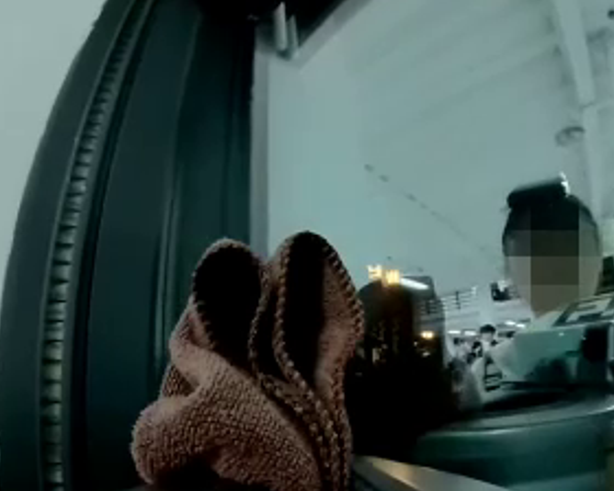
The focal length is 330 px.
In camera coordinates, the cloth at (257,367) has a depth of nine centimetres.
The camera sees the spot at pixel (202,371) at a depth of eight centimetres.
In this image, the depth of the spot at pixel (51,343) is roughly twenty centimetres.
The distance from the spot at pixel (51,343) to the cloth at (257,367) is twenty-one centimetres.
The spot at pixel (169,55) appears at a camera distance of thirty-five centimetres.
The spot at pixel (194,334) lies at roughly ten centimetres from the camera.
Of the two, the spot at pixel (58,404) and the spot at pixel (457,49), the one nearest the camera is the spot at pixel (58,404).
The 3D distance between the spot at pixel (86,29) and the spot at pixel (58,404) comes to forty-one centimetres.
